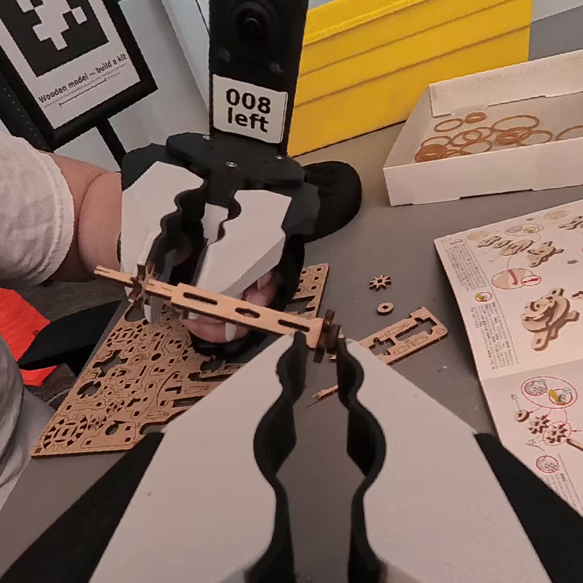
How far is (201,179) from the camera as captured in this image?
24.7 cm

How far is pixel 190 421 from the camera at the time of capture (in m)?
0.096

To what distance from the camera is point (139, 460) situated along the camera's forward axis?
8.6 cm

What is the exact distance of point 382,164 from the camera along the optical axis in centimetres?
50.7

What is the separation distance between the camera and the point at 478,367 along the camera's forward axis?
0.792 ft

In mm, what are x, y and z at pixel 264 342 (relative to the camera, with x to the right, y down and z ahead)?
(-17, 38, 332)

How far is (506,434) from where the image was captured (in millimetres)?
206

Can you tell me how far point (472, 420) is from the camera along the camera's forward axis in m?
0.223

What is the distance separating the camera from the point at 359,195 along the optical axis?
1.488 feet

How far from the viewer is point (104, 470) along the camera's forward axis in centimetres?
28.3

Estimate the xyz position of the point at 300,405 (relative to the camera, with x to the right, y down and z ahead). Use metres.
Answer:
(0.005, 0.067, 0.271)
